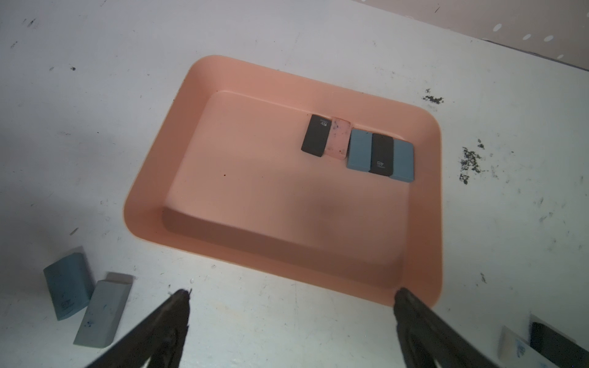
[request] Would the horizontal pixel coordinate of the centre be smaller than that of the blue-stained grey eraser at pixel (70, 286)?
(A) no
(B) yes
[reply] (A)
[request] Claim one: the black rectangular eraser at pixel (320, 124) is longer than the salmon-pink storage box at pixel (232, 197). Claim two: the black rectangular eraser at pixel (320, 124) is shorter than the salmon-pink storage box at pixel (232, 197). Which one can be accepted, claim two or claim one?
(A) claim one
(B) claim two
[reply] (B)
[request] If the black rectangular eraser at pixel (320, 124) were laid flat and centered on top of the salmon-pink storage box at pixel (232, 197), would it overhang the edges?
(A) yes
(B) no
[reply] (B)
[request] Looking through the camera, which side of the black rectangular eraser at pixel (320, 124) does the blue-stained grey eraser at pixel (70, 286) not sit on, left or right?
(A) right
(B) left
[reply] (A)
